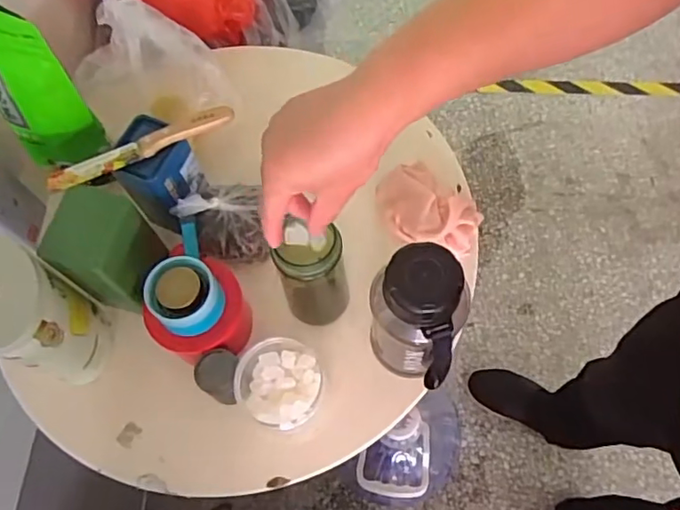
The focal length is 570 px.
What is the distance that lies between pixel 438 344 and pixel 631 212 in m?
1.237

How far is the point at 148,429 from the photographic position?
2.016ft

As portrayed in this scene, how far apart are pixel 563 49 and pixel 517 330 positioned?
1.104m

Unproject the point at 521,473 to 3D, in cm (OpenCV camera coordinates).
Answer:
(40.1, 48.3, 125.7)

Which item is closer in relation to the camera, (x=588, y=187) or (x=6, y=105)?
(x=6, y=105)

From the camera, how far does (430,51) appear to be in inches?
14.53

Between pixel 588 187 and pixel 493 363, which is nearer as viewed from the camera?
pixel 493 363

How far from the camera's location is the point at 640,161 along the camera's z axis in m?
1.568

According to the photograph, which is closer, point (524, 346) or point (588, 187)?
point (524, 346)

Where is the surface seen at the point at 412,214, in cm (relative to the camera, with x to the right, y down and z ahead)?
(8.8, -4.9, 68.9)

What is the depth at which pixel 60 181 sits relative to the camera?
593mm

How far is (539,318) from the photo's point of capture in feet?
4.604

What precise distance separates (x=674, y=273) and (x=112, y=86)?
1364mm

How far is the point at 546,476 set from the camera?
1251 millimetres

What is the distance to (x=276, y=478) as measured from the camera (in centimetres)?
58.9

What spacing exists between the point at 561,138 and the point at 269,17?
102.2cm

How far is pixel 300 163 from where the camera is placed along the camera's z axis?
40.4cm

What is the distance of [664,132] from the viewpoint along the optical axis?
5.219ft

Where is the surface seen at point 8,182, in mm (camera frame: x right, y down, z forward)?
(-378, -83, 646)

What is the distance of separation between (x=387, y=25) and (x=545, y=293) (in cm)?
101.5

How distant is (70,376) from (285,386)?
256 mm

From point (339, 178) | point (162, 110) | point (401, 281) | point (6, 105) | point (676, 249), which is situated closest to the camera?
point (339, 178)

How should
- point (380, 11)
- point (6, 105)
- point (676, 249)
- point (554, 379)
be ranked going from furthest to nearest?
point (380, 11) > point (676, 249) > point (554, 379) > point (6, 105)
